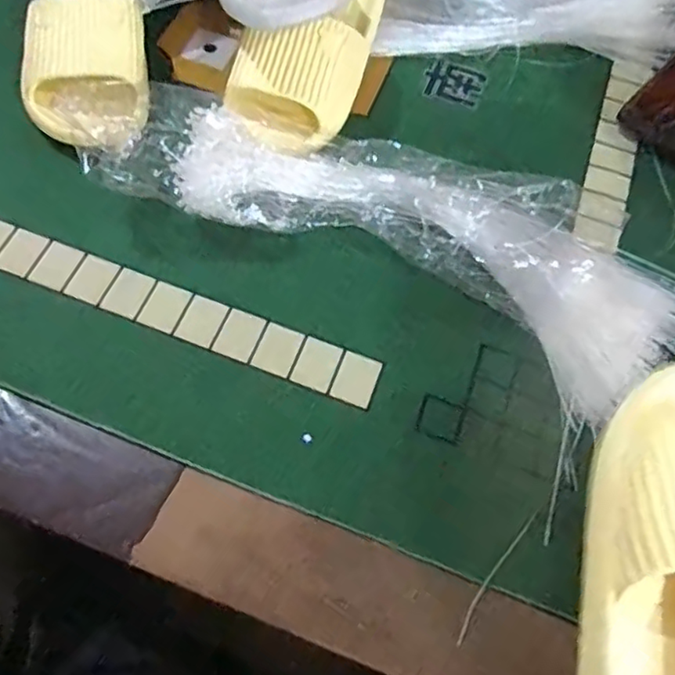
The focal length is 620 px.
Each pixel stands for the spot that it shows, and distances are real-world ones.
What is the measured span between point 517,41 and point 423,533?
1.676 ft

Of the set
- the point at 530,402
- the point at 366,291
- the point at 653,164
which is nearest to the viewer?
the point at 530,402

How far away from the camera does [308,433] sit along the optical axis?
1.419 ft

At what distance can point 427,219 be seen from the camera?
19.71 inches

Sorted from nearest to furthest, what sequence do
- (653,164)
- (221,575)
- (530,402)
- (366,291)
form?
(221,575), (530,402), (366,291), (653,164)

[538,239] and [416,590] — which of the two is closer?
[416,590]

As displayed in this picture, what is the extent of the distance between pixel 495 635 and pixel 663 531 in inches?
5.19

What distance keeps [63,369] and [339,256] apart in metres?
0.234

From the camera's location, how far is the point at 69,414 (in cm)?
42.4

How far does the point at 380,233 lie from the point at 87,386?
256 millimetres

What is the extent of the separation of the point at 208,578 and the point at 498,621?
7.31 inches

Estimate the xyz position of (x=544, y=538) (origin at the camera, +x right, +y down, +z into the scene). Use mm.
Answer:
(135, 133, 409)

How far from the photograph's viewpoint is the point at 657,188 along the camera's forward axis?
589 millimetres

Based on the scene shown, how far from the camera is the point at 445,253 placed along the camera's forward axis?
1.637 ft

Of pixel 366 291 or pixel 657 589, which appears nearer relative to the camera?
pixel 657 589

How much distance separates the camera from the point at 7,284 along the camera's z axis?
1.525ft

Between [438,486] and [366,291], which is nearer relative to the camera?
[438,486]

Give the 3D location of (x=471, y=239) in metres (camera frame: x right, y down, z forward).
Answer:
(0.102, -0.075, 0.492)

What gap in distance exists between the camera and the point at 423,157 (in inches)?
20.31

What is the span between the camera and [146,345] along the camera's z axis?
1.485 feet

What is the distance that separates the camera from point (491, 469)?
1.417 feet

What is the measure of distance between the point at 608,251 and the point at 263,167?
0.298 m

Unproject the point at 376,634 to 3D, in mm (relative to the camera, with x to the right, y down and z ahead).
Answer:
(24, 188, 383)
